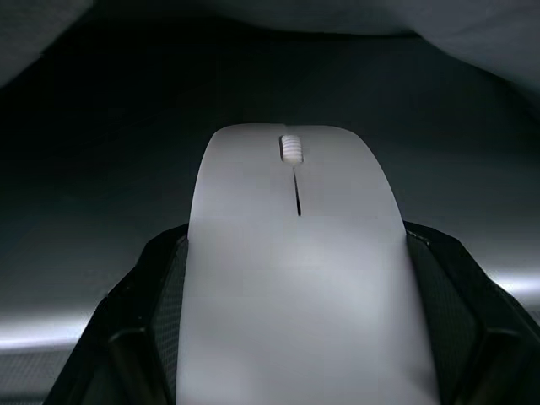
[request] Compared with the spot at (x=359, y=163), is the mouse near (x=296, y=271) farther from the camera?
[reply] no
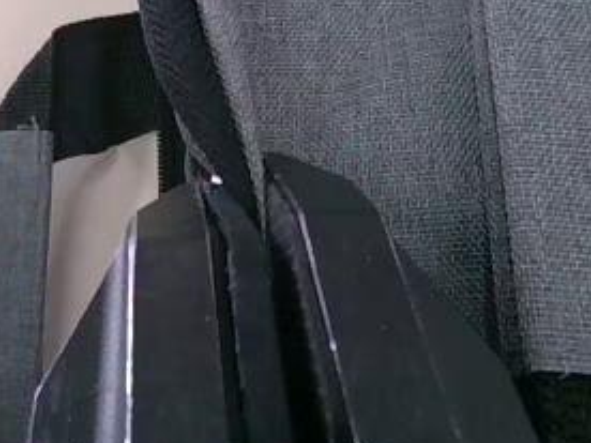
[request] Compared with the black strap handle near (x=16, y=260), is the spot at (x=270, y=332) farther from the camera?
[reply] no
